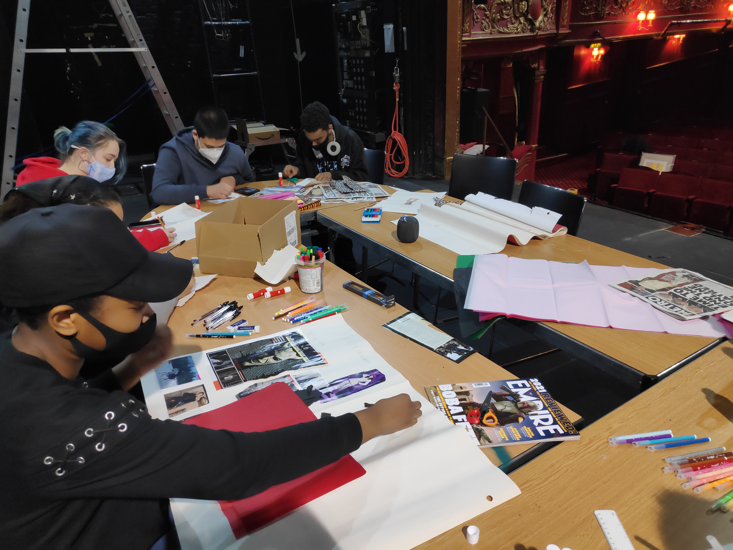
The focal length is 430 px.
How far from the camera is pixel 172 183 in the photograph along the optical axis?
8.48 feet

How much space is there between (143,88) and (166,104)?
1.97m

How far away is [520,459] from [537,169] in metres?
7.88

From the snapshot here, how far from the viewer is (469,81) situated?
612cm

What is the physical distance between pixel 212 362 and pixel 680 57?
459 inches

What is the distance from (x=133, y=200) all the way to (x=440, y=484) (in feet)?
17.4

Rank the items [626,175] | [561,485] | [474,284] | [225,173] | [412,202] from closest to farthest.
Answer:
1. [561,485]
2. [474,284]
3. [412,202]
4. [225,173]
5. [626,175]

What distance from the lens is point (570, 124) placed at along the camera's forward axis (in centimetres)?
812

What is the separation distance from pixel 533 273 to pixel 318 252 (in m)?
0.74

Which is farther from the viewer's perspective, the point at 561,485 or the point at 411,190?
the point at 411,190

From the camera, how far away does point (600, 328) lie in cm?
122

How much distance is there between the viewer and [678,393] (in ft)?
3.27

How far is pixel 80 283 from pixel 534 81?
6.86m

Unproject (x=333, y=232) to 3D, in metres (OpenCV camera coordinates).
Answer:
(-0.22, -0.28, 2.88)

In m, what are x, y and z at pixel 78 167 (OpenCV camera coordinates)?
(-1.42, -0.53, 2.12)

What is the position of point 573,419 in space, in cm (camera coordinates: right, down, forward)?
(45, 32, 95)

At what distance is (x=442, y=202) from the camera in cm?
223

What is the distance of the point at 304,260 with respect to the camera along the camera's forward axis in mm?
1467

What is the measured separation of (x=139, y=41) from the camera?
11.5 ft

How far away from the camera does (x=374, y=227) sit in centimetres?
206

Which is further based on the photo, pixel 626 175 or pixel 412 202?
pixel 626 175

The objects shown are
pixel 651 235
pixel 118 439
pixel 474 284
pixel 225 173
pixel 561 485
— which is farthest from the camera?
pixel 651 235

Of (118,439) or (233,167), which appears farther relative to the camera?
(233,167)
